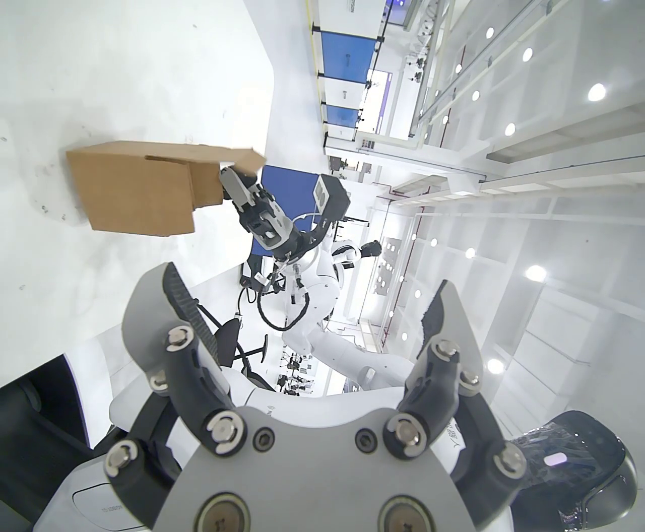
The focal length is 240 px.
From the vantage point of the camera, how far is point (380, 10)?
2.937m

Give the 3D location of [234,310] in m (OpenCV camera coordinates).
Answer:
(-0.936, 0.448, 2.832)

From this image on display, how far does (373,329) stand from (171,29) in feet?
24.368

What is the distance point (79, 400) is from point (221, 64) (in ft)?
2.973

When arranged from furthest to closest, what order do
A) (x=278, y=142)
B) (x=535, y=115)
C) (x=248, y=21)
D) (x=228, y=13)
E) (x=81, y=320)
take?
(x=535, y=115) > (x=278, y=142) > (x=248, y=21) > (x=228, y=13) > (x=81, y=320)

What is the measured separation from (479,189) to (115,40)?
6.938 m

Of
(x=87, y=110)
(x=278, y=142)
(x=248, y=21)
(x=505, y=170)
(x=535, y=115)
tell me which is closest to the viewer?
(x=87, y=110)

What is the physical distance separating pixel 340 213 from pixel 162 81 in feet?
0.996

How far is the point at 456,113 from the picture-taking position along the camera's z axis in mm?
5668

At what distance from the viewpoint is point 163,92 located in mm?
317

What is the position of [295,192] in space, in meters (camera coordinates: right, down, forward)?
(-0.124, -0.539, 1.623)

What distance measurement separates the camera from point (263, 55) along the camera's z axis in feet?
1.948

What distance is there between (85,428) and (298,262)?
2.715 feet

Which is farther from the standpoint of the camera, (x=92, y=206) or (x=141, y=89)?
(x=141, y=89)

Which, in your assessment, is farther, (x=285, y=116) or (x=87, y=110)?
(x=285, y=116)

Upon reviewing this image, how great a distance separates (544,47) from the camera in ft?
11.175

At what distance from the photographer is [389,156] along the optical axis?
18.245ft

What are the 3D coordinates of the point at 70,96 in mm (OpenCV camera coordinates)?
(-230, -167, 203)

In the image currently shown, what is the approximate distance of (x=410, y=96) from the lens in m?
5.651

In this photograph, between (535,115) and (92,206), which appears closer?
(92,206)

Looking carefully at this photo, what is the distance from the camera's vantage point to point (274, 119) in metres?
2.796

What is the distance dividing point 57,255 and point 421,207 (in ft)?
26.027

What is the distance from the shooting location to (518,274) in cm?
427.1
